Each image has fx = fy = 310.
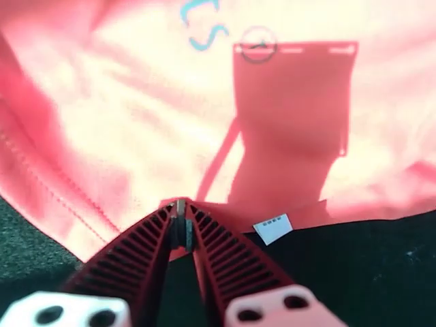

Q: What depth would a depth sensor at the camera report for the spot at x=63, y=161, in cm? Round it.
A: 12 cm
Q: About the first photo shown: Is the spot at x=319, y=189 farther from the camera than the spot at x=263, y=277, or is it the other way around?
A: The spot at x=319, y=189
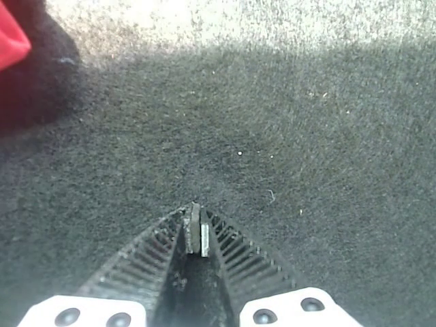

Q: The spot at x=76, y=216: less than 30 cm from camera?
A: Yes
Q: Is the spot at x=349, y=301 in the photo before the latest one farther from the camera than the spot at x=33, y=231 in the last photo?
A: Yes
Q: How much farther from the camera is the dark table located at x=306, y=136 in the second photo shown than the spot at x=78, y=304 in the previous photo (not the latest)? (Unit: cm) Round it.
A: 5 cm
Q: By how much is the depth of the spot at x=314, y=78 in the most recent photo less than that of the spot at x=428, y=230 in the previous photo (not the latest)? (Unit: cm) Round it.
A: 3 cm
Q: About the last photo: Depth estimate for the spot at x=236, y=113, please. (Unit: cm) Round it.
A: 12 cm
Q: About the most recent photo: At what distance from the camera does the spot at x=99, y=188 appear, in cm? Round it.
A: 12 cm
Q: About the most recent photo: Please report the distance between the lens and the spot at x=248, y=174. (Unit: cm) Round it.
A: 12 cm
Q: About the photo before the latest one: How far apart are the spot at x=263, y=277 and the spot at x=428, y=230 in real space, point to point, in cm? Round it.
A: 11 cm
